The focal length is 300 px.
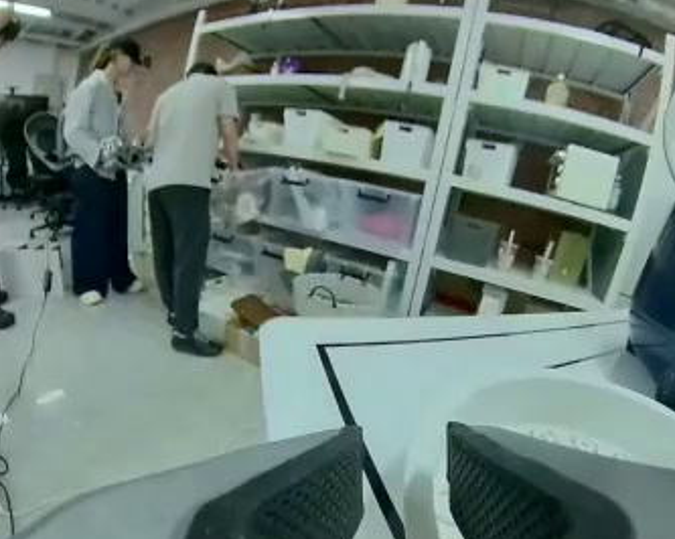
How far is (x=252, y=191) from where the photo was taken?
1.75 metres

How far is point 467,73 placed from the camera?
3.978ft

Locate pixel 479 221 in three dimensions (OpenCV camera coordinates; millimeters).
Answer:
(674, -235, 1353)

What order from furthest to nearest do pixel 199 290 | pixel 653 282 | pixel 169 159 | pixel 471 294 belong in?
pixel 471 294, pixel 199 290, pixel 169 159, pixel 653 282

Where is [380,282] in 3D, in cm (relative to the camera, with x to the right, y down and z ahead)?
(22.2, 7.0, 159.6)

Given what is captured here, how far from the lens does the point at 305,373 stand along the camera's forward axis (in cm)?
23.8

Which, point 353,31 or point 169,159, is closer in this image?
point 169,159

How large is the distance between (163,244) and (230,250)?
1.593 feet

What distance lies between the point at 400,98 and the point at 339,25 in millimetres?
641

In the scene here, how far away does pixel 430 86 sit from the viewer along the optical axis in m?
1.30

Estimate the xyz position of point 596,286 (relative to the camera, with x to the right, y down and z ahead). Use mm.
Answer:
(1325, 87, 1229)

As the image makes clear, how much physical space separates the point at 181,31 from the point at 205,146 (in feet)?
8.83

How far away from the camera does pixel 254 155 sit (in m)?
1.97

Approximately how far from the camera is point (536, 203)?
1.20 m

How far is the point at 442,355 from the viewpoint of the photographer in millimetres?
279

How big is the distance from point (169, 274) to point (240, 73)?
144.0cm

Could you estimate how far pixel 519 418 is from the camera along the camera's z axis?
19.2cm

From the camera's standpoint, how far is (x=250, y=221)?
1949 mm

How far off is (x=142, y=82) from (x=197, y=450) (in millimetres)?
4004

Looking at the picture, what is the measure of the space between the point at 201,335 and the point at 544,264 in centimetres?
174.2

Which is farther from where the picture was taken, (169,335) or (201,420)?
(169,335)

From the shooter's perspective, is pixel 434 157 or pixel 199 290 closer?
pixel 434 157

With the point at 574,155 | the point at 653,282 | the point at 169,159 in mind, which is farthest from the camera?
the point at 169,159
